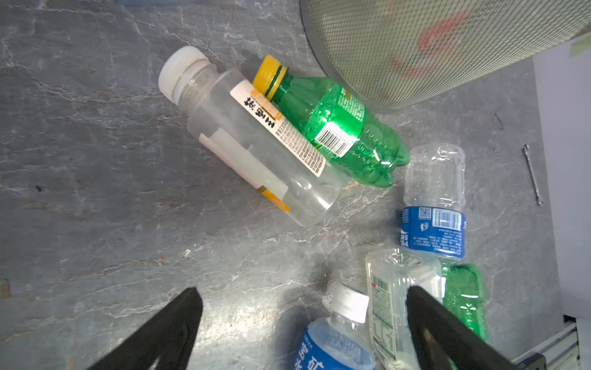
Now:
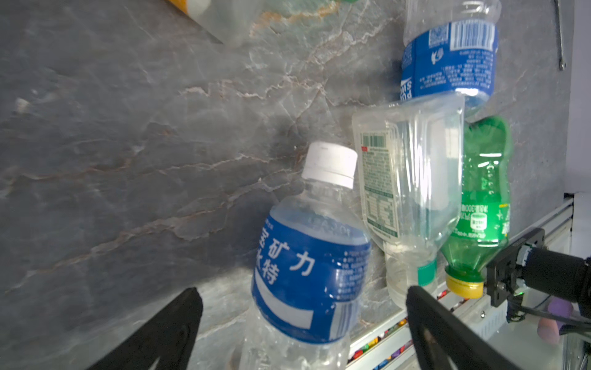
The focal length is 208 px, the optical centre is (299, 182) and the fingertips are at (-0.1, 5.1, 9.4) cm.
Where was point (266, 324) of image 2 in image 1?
out of view
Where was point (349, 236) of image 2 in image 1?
[361, 364]
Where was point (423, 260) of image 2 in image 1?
out of view
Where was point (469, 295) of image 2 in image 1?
out of view
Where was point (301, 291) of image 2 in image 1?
out of view
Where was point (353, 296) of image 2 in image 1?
out of view
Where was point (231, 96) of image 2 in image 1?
[291, 242]
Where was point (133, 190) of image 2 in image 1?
[226, 304]
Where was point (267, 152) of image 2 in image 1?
[307, 279]
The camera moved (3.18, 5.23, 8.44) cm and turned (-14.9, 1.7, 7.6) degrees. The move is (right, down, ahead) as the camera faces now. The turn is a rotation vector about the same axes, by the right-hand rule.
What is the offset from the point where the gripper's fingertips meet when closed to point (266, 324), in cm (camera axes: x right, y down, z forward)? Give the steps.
In image 1: out of view, so can't triangulate
Estimated depth ≈ 10.5 cm
Right of the camera ≈ -1.7 cm
Down from the camera ≈ 6.7 cm
Offset = (right, down, depth) - fingertips = (-1.7, 6.7, 10.5) - (-0.1, 5.1, 9.4) = (-1.6, 1.6, 1.1) cm
Between the fingers? no
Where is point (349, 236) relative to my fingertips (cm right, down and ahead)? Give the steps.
In image 1: (361, 364)
Lens distortion: small, but non-square pixels can throw off triangulation
Estimated depth ≈ 10.4 cm
Right of the camera ≈ 2.5 cm
Down from the camera ≈ 2.5 cm
Offset = (right, down, depth) - fingertips = (2.5, 2.5, 10.4) - (-0.1, 5.1, 9.4) = (2.6, -2.6, 1.0) cm
Between the fingers? no
